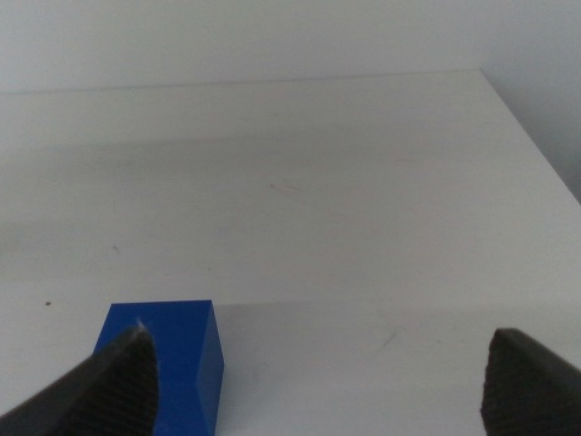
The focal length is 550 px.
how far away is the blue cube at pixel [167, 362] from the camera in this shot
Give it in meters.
0.250 m
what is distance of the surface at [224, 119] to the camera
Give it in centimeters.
55.5 cm
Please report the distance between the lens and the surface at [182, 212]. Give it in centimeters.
43.4 cm
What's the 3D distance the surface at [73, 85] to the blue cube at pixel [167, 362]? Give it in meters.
0.474 m
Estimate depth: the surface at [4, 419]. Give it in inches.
3.1 in
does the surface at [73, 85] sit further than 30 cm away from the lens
yes
